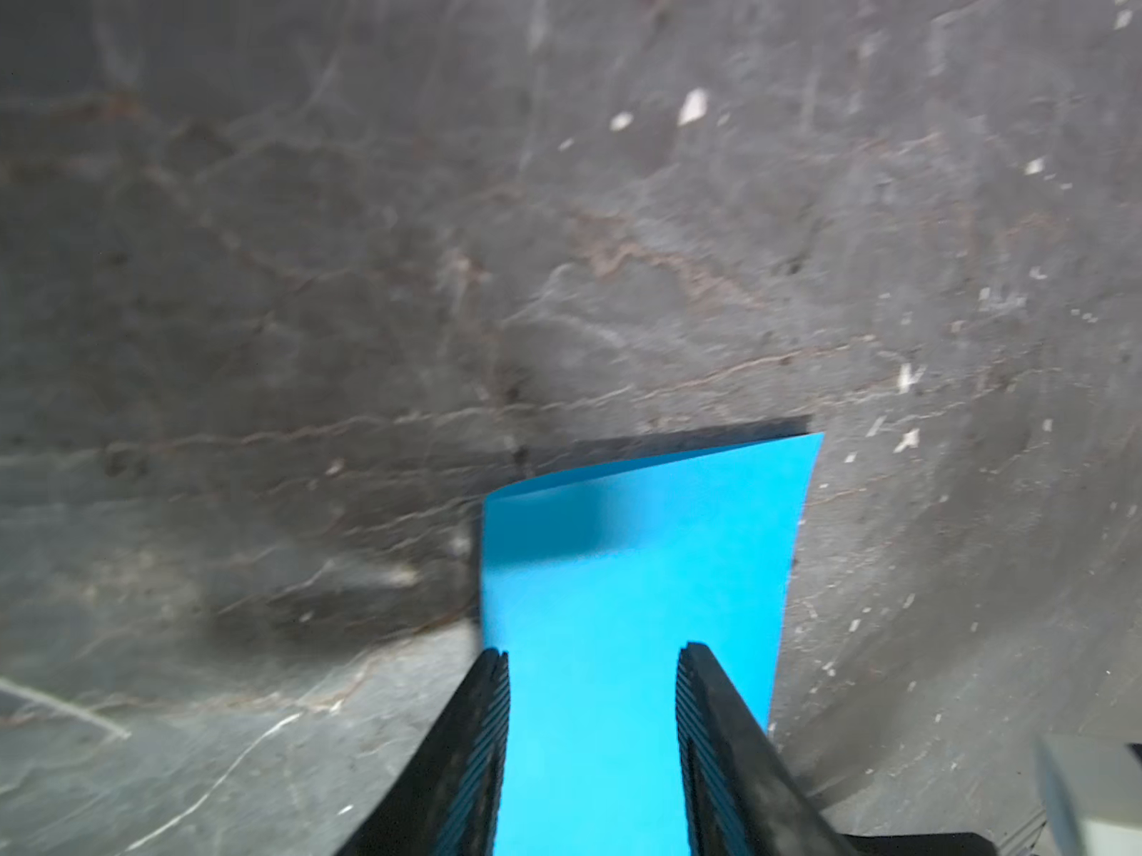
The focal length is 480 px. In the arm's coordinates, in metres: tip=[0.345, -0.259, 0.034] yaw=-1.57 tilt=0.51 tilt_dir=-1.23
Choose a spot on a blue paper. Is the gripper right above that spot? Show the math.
Blue paper: at (637, 578)
Spot straight below the gripper: (546, 611)
Error right in the picture ≈ 0.025 m
Error up in the picture ≈ 0.001 m
Picture right, in the arm's axes = (cos(yaw), sin(yaw)) = (cos(-1.57), sin(-1.57)) = (0.001, -1.000)
Picture up, in the arm's axes = (-sin(yaw), cos(yaw)) = (1.000, 0.001)
Move = error right × picture right + error up × picture up = 0.025 × (0.001, -1.000) + 0.001 × (1.000, 0.001) = (0.001, -0.025) m
Target = tip + move = (0.345, -0.259) + (0.001, -0.025) = (0.346, -0.284) m
Length of the move = √(0.001² + (-0.025)²) = 0.025 m
Lined up (within 0.02 m)? 0.025 ≥ 0.02, so no
